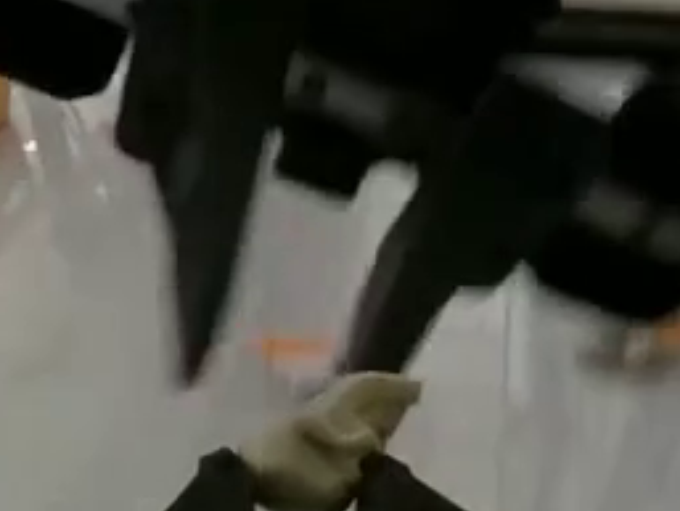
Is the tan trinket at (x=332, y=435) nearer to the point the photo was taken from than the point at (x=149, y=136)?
yes
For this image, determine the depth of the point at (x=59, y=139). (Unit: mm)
512 millimetres
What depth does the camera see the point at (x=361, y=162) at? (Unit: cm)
20.8 centimetres
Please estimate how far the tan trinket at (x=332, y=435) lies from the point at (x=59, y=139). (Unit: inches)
17.6 inches
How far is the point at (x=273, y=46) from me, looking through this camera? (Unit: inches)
6.5 inches
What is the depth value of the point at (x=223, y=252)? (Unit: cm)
14.7 centimetres
